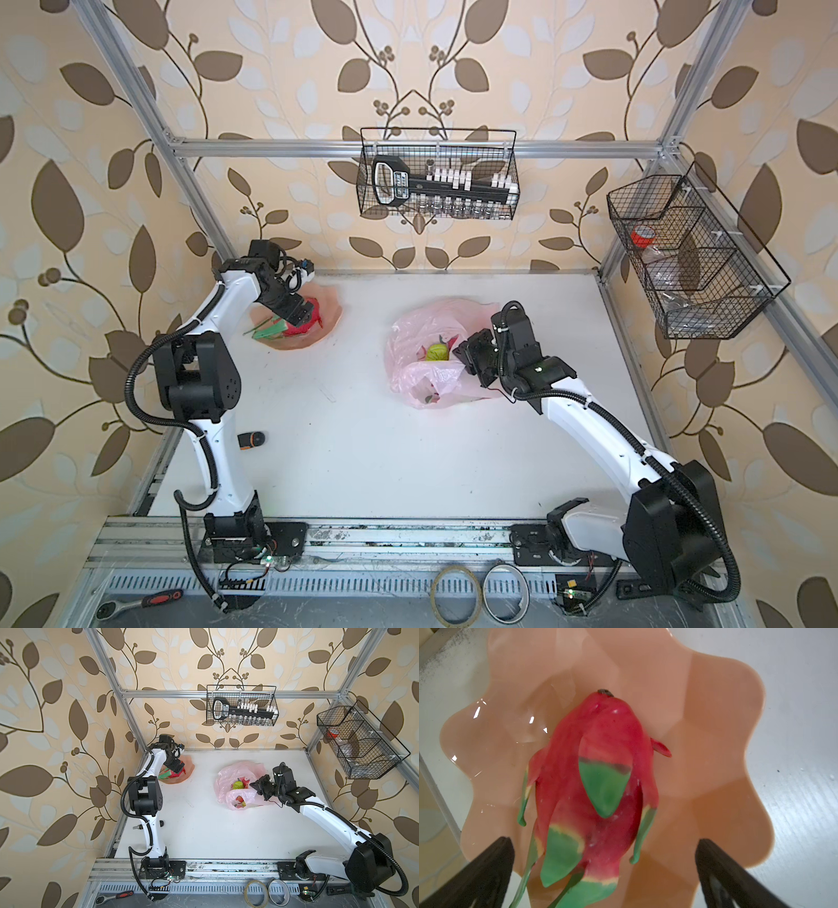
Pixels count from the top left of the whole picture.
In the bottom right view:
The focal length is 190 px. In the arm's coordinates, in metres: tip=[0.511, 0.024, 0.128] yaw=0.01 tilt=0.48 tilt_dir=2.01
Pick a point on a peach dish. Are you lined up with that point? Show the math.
Peach dish: pixel (715, 692)
Where the gripper would land: (607, 839)
Error right in the picture ≈ 0.067 m
Error up in the picture ≈ 0.082 m
Picture right, in the arm's axes = (cos(yaw), sin(yaw)) = (cos(0.01), sin(0.01)) = (1.000, 0.010)
Picture up, in the arm's axes = (-sin(yaw), cos(yaw)) = (-0.010, 1.000)
Move = error right * picture right + error up * picture up = 0.067 * (1.000, 0.010) + 0.082 * (-0.010, 1.000) = (0.066, 0.083) m
New position = tip + move = (0.511, 0.024) + (0.066, 0.083) = (0.577, 0.107) m
Distance to move = sqrt(0.066^2 + 0.083^2) = 0.106 m
Lined up (within 0.02 m)? 0.106 >= 0.02, so no
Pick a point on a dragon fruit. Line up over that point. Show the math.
Dragon fruit: pixel (599, 755)
Where the gripper would land: (607, 839)
Error right in the picture ≈ -0.003 m
Error up in the picture ≈ 0.045 m
Picture right, in the arm's axes = (cos(yaw), sin(yaw)) = (cos(0.01), sin(0.01)) = (1.000, 0.010)
Picture up, in the arm's axes = (-sin(yaw), cos(yaw)) = (-0.010, 1.000)
Move = error right * picture right + error up * picture up = -0.003 * (1.000, 0.010) + 0.045 * (-0.010, 1.000) = (-0.003, 0.045) m
New position = tip + move = (0.511, 0.024) + (-0.003, 0.045) = (0.508, 0.069) m
Distance to move = sqrt((-0.003)^2 + 0.045^2) = 0.045 m
Lined up to begin with (within 0.02 m)? 0.045 >= 0.02, so no
